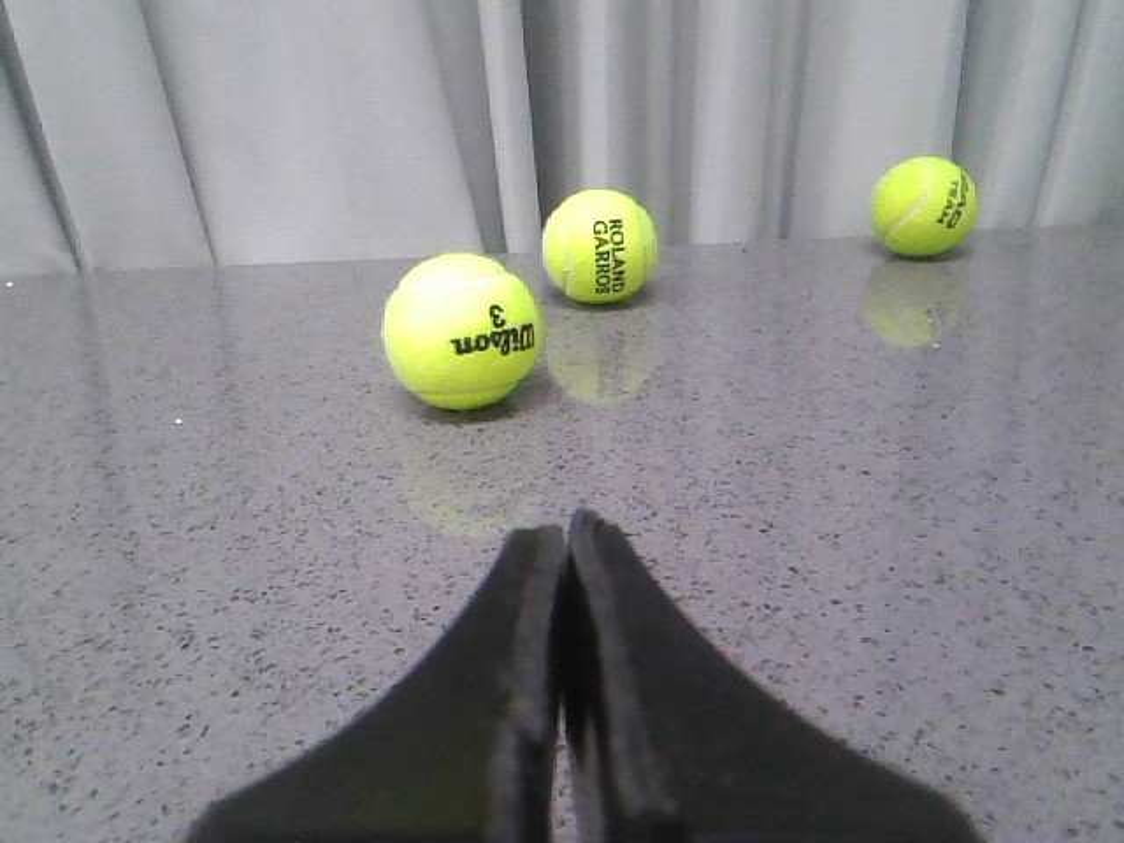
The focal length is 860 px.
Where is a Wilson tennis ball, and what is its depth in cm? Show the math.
Position in the image: (461, 332)
Endpoints: (381, 331), (543, 331)
Size in pixels = 543 - 381 = 162 px
Actual size ~ 6.8 cm
Depth = focal length * actual size / size in pixels = 860 * 6.8 / 162 = 36.1 cm
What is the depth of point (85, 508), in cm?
31.7
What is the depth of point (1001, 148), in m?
0.62
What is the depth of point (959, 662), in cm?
22.4
